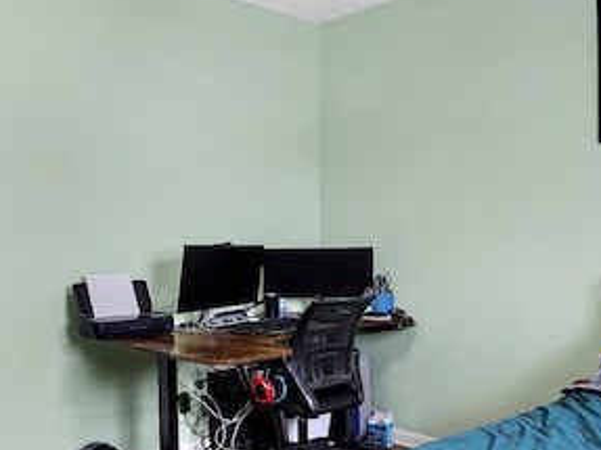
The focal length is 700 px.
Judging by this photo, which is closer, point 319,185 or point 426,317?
point 426,317

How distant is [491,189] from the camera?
341 cm

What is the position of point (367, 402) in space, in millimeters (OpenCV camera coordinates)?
(386, 1005, 3884)

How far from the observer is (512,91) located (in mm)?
3328

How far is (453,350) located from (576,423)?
1.58 meters

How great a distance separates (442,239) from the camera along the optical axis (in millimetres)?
3639

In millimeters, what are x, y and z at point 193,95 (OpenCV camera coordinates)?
(-558, -692, 3821)

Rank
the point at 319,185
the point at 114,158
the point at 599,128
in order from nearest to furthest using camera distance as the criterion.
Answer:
the point at 599,128 → the point at 114,158 → the point at 319,185

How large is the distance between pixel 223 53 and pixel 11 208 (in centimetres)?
142

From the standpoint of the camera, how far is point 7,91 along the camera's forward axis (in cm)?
321

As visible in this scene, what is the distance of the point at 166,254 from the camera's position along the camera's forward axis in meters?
3.69

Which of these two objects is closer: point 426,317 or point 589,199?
point 589,199

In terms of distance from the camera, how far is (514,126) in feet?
10.9

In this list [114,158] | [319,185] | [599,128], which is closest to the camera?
[599,128]

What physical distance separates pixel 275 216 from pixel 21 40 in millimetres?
1597

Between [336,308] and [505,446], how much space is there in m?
1.29

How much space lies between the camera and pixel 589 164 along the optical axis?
3011 millimetres

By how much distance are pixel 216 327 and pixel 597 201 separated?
6.19 feet

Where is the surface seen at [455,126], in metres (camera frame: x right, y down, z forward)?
(0.82, -0.51, 3.59)

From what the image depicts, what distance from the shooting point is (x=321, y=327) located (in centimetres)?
304

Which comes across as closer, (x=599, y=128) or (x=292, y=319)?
(x=599, y=128)

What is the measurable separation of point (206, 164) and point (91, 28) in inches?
34.4

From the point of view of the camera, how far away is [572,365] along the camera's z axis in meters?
3.01
